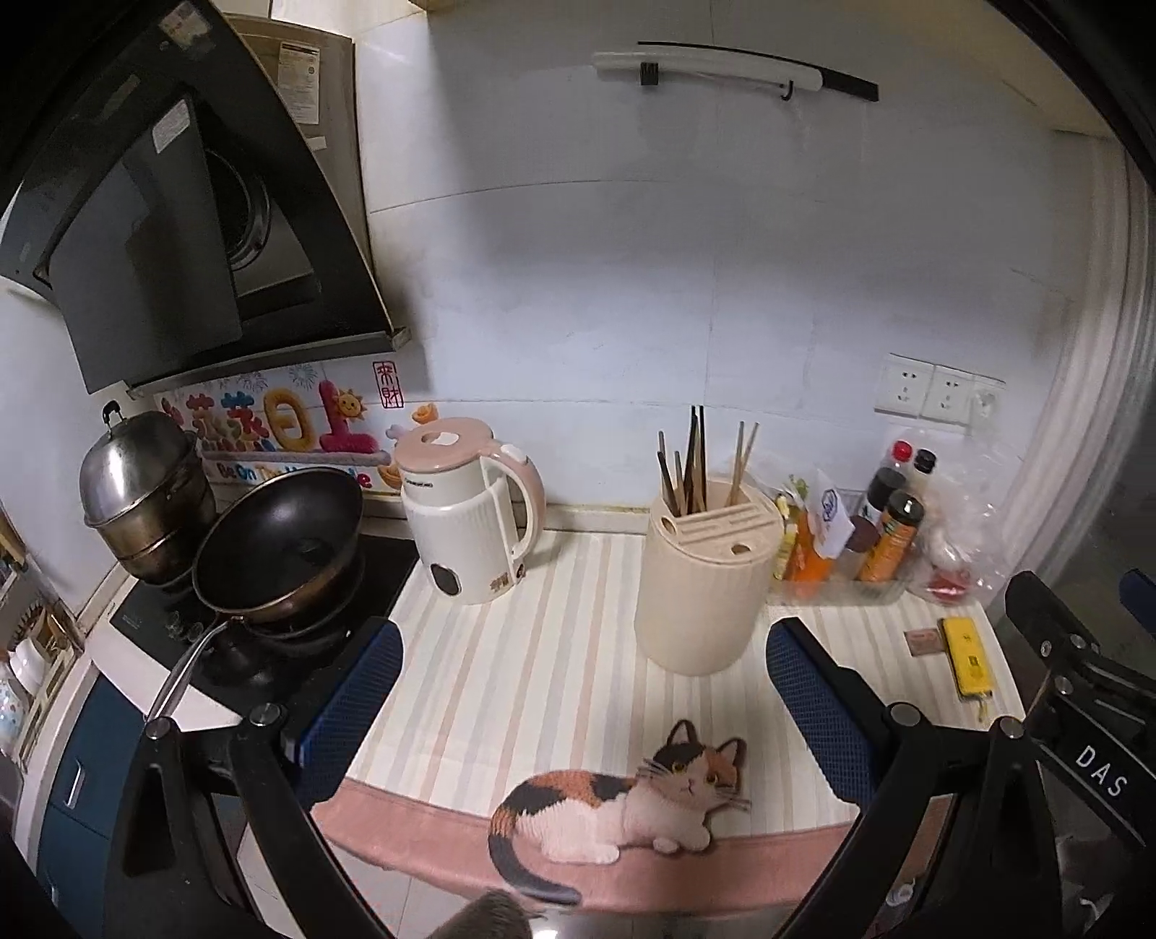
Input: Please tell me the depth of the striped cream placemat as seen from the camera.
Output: ~19.2 inches
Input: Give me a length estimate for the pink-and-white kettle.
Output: ~9.5 inches
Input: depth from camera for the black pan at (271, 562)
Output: ~21.6 inches
